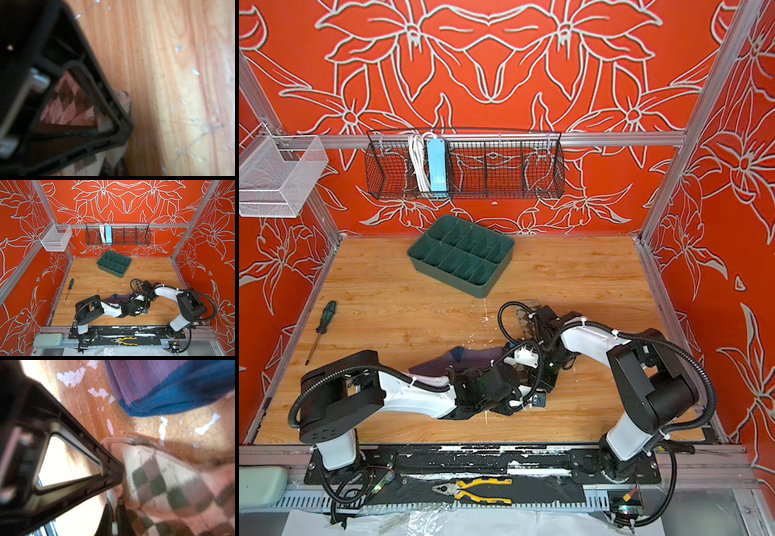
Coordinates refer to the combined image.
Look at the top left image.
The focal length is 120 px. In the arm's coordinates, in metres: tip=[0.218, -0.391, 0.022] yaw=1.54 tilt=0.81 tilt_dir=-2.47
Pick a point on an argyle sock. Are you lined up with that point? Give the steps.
Argyle sock: pixel (70, 102)
Spot straight below the gripper: (117, 159)
Error right in the image ≈ -0.056 m
Error up in the image ≈ 0.049 m
Image right, in the arm's axes = (cos(yaw), sin(yaw)) = (cos(1.54), sin(1.54)) = (0.031, 1.000)
Image up, in the arm's axes = (-sin(yaw), cos(yaw)) = (-1.000, 0.031)
Move = error right · image right + error up · image up = -0.056 · (0.031, 1.000) + 0.049 · (-1.000, 0.031) = (-0.051, -0.054) m
Target = tip + move = (0.218, -0.391) + (-0.051, -0.054) = (0.167, -0.445) m
Distance to move = √((-0.051)² + (-0.054)²) = 0.074 m
Lined up (within 0.02 m)? 0.074 ≥ 0.02, so no
